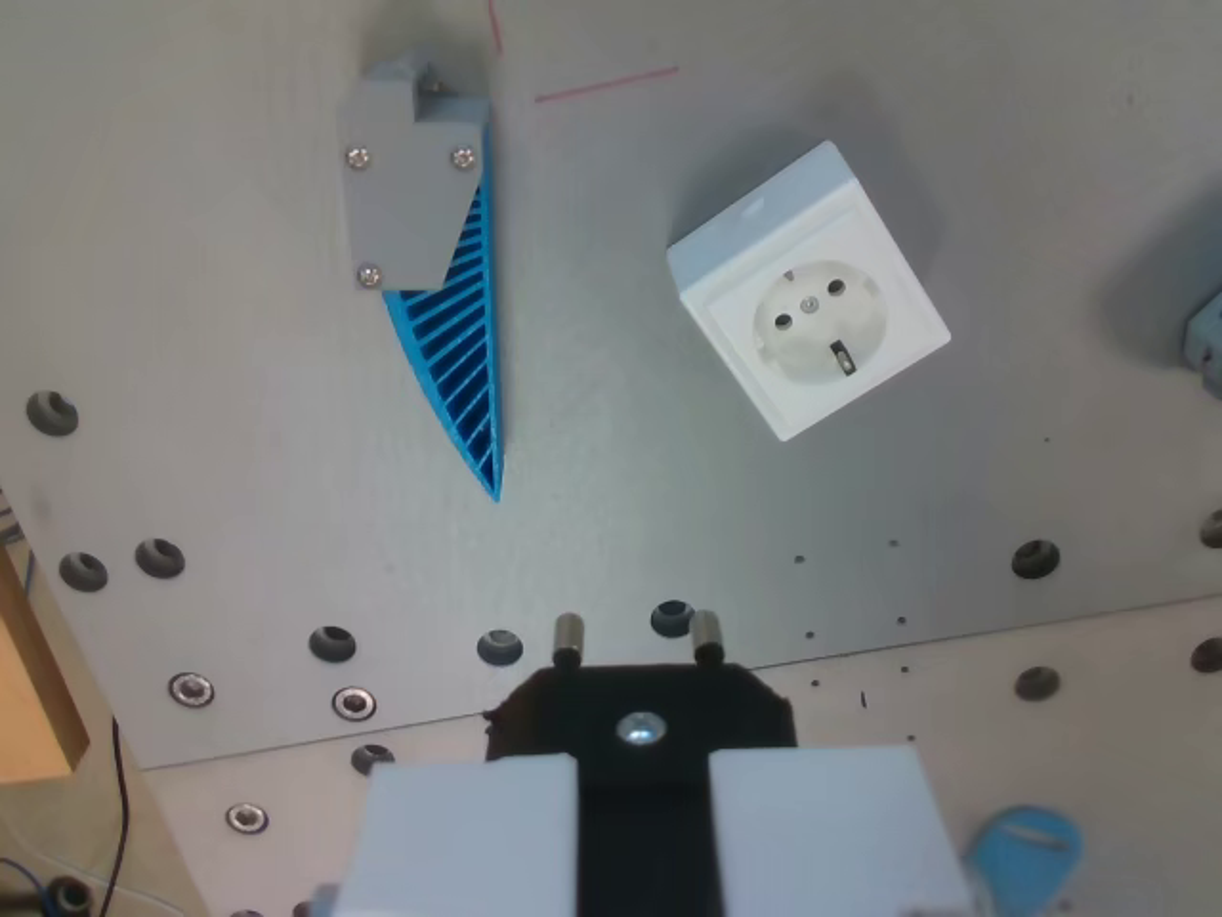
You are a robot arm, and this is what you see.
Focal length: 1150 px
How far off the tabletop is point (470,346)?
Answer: 0.024 m
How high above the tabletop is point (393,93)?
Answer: 0.037 m
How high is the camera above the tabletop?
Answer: 0.373 m
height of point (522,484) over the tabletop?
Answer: 0.000 m
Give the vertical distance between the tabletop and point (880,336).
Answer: 0.047 m
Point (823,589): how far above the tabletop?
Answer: 0.000 m
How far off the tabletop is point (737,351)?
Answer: 0.049 m
